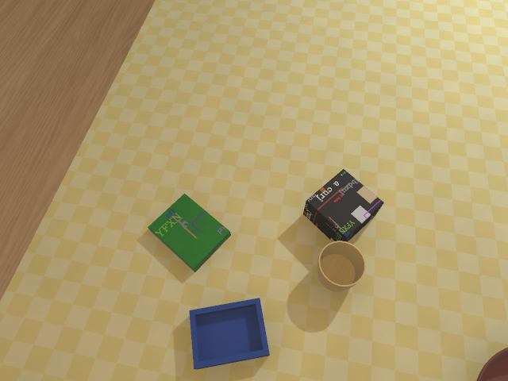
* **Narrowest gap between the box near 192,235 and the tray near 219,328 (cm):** 5
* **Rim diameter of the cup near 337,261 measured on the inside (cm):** 5
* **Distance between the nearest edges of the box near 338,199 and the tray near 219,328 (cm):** 12
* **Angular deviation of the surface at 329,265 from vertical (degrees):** 90
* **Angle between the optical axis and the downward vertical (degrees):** 29
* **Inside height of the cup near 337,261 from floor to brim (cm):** 4
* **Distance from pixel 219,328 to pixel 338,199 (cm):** 21
